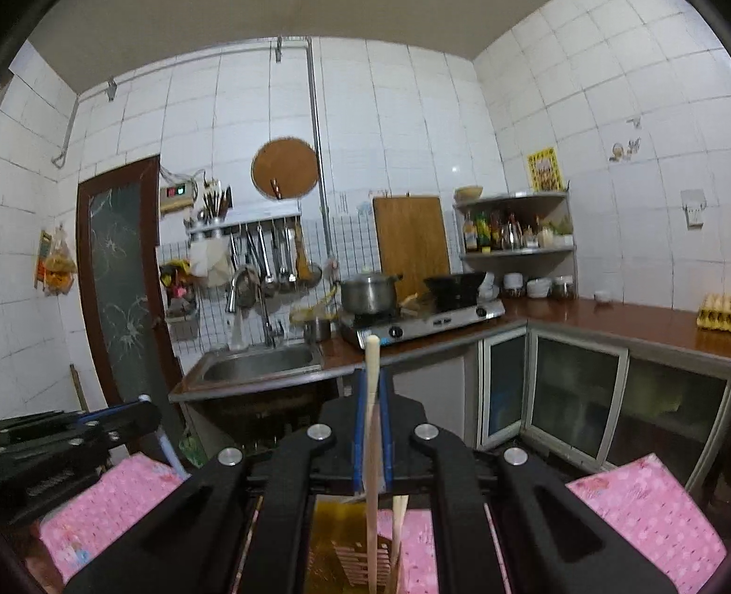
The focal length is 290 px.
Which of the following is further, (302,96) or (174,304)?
(302,96)

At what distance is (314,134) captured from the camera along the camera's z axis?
142.6 centimetres

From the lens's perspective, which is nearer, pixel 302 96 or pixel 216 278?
pixel 216 278

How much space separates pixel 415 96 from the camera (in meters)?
1.585

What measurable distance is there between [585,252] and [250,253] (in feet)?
6.052

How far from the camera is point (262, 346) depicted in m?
1.353

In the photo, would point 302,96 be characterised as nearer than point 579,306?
No

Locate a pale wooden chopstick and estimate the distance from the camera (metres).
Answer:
(372,443), 0.107 metres

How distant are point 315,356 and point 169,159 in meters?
1.348

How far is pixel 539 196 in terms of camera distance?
1369mm

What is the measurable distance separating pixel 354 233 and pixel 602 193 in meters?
1.434

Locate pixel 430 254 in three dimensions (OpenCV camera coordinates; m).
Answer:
(0.378, -0.248, 1.653)

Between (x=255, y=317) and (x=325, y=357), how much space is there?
1.790 feet

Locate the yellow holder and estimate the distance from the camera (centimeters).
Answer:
(332, 546), 18.7 centimeters

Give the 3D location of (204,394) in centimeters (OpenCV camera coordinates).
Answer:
(-54.3, 32.4, 82.6)

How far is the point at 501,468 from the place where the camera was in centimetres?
6.0

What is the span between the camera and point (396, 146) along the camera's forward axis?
157.4cm

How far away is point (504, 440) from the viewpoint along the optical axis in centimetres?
124.4

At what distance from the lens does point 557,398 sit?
42.34 inches
